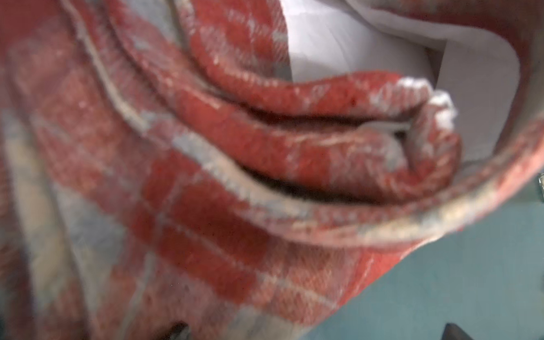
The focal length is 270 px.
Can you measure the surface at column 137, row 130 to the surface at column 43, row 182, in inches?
1.0 inches.

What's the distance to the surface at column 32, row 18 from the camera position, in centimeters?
9.0 centimeters.

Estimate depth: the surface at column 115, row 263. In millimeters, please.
87 millimeters.

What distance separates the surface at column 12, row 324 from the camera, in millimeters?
83 millimeters.

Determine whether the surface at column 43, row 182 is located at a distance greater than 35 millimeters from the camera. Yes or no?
Yes.

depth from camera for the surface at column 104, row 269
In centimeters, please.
8.6 centimeters.

